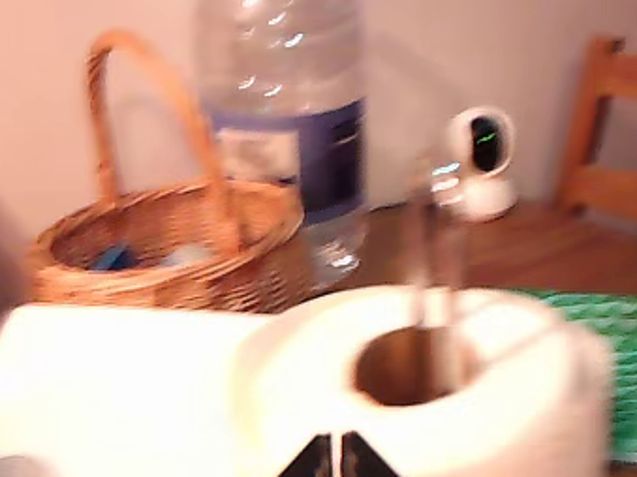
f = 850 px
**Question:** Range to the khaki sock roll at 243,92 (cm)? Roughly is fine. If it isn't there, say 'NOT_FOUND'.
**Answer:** NOT_FOUND

**Question:** At which pixel can you see the roll, and how far away, in cm? If it isn't there, say 'NOT_FOUND'.
**Answer:** 453,402, 23 centimetres

**Question:** Locate the brown wicker basket with one point. If it isn't there, say 'NOT_FOUND'.
**Answer:** 173,243

